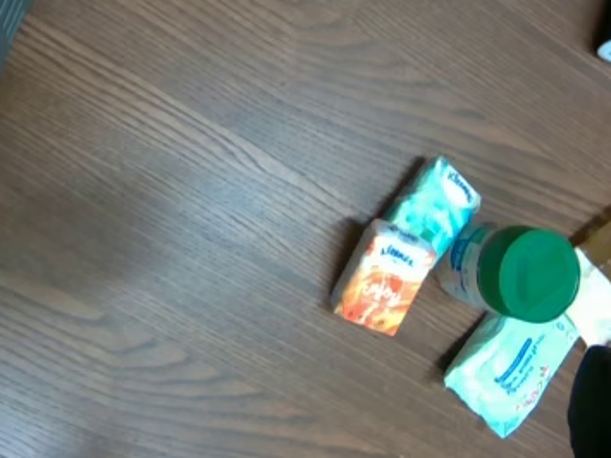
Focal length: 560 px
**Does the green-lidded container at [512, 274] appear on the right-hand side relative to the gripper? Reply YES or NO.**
YES

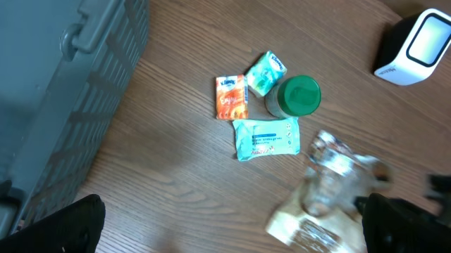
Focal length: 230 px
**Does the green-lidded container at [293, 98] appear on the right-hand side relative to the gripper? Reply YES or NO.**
YES

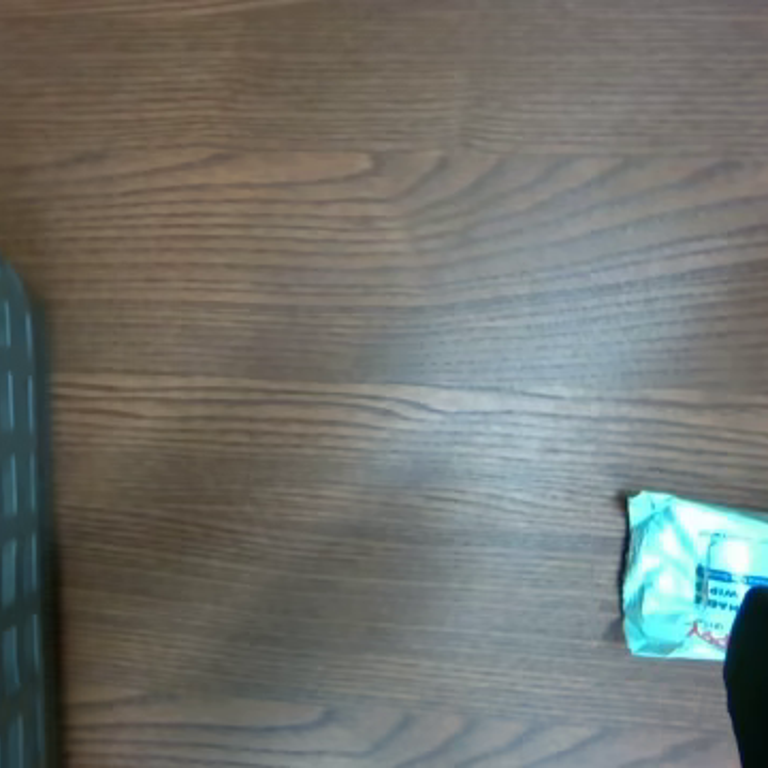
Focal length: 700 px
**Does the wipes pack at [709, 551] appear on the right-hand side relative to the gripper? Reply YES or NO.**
YES

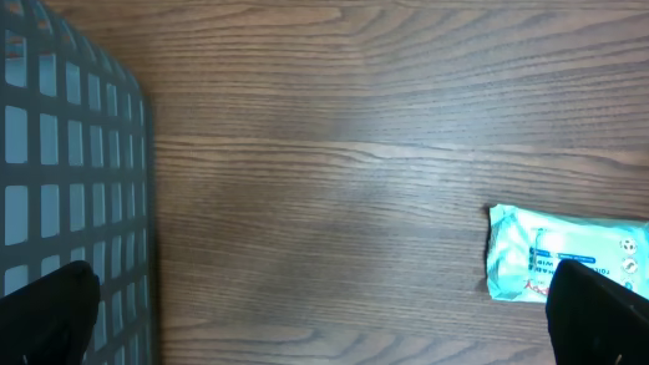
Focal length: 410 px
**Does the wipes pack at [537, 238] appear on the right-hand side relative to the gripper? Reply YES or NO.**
YES

